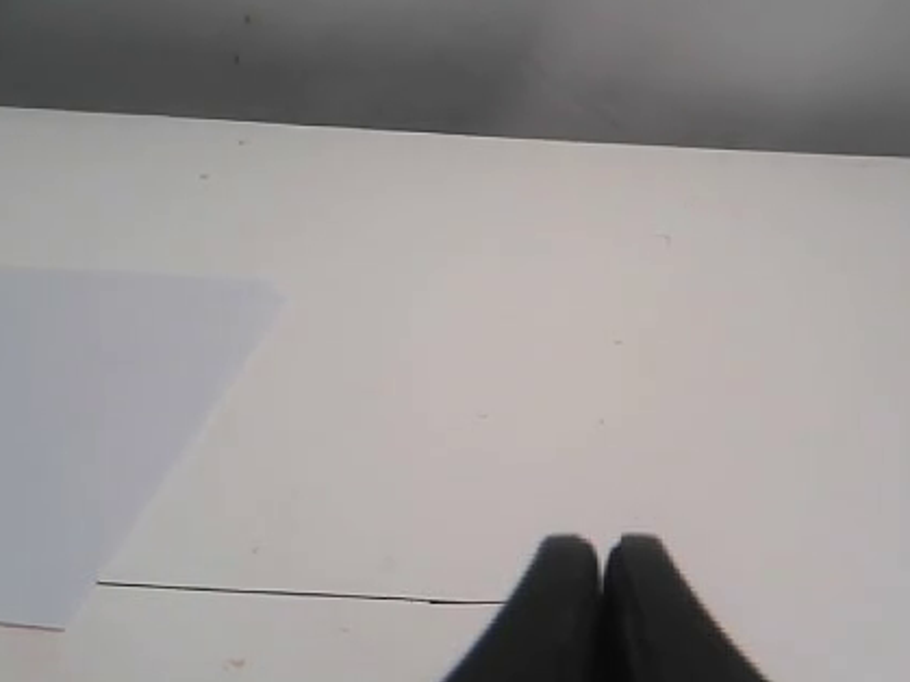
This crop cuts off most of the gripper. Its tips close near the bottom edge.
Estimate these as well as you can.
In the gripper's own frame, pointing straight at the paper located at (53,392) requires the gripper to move down.
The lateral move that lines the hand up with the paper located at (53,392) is 0.212 metres to the left.
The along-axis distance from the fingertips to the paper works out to 0.306 metres.
